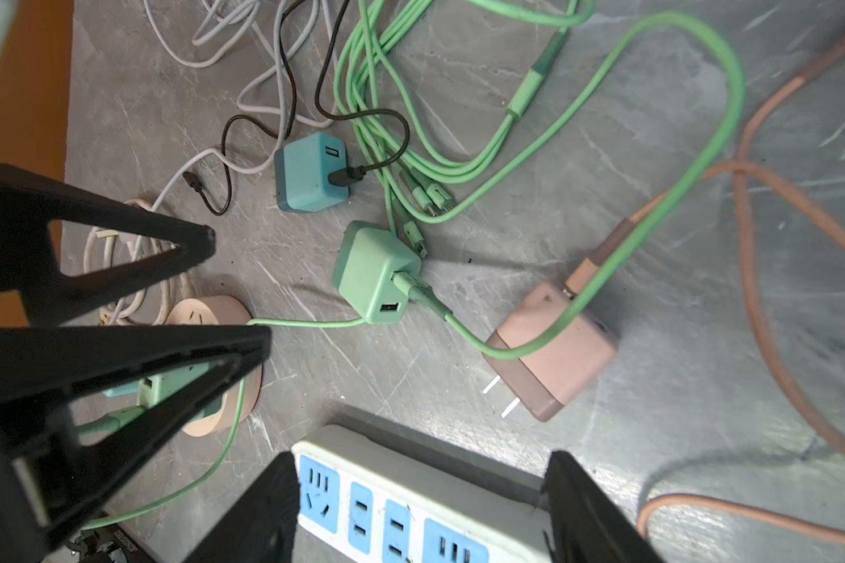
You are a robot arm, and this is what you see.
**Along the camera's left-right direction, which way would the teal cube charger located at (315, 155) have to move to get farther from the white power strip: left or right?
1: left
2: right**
1

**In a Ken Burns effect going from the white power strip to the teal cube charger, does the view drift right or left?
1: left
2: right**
1

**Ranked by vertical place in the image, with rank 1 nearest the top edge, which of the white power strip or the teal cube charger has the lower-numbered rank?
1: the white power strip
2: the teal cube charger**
2

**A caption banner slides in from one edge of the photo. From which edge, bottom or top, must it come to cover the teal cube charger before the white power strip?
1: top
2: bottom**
1

